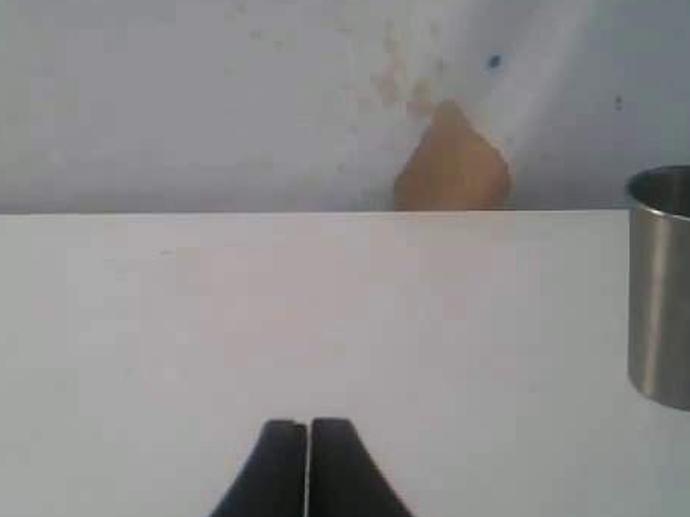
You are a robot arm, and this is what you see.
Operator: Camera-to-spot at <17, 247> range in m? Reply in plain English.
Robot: About 0.674 m from the camera.
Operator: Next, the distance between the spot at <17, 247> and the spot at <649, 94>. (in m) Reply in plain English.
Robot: My estimate is 0.597 m.
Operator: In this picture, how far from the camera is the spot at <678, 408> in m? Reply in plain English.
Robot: It's about 0.448 m away.
